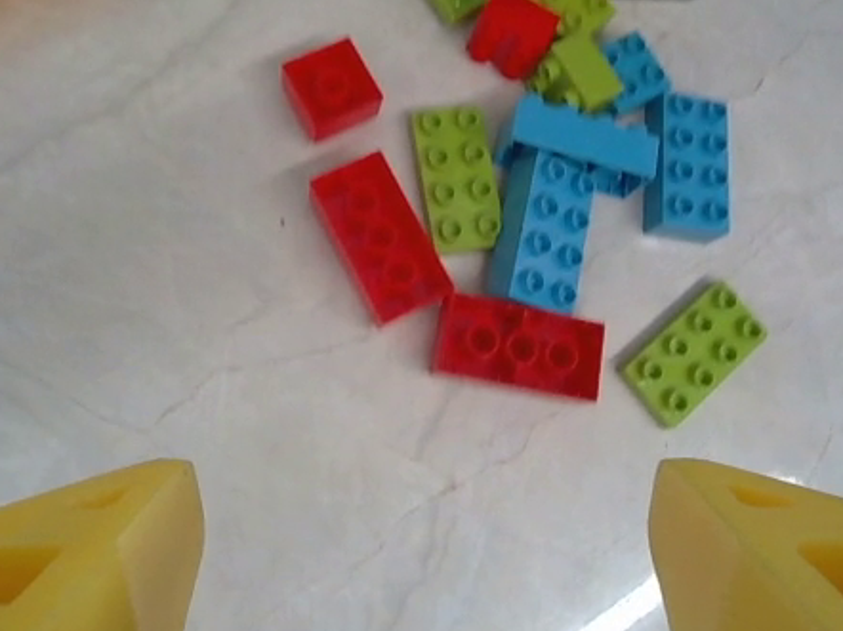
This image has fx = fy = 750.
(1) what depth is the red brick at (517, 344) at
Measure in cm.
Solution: 29.2
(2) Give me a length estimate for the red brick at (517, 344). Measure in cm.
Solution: 6.6
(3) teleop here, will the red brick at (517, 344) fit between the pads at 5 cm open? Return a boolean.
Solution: True
